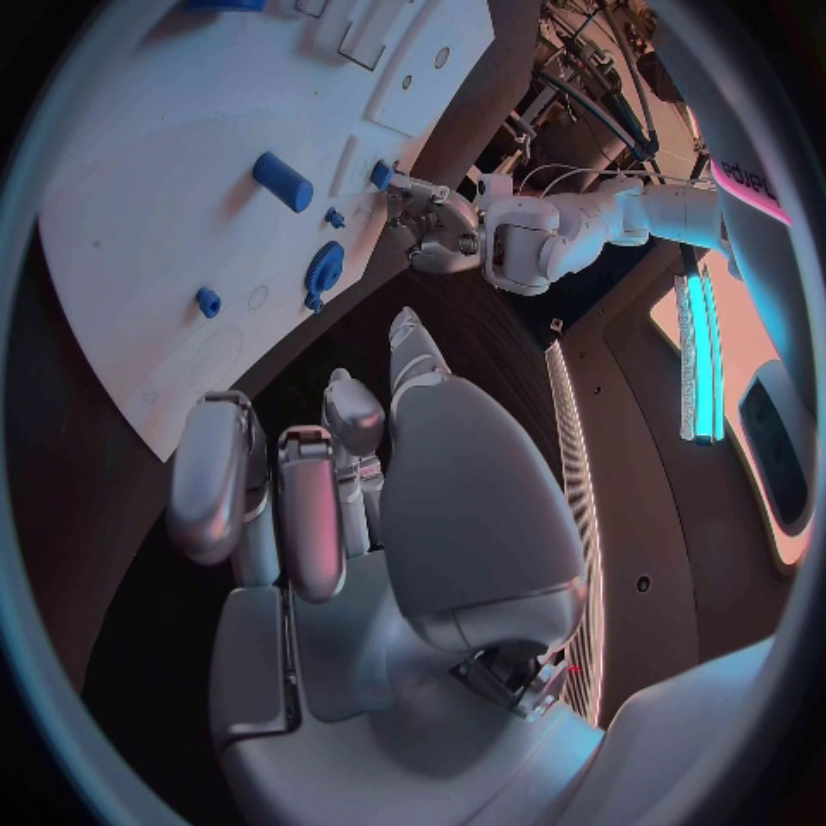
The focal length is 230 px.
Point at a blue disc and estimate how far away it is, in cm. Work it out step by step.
Location: (324, 265)
Opposite edges: (305, 302), (340, 245)
Size in the image = sqrt((340 - 305)**2 + (302 - 245)**2) = 67 px
Actual size ~ 7.4 cm
Distance = focal length * actual size / size in the image = 230 * 7.4 / 67 = 25.4 cm
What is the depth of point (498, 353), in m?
1.854
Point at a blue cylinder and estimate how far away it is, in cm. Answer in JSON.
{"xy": [284, 181], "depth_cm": 9.0}
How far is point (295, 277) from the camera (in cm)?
22.1
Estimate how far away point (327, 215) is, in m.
0.198
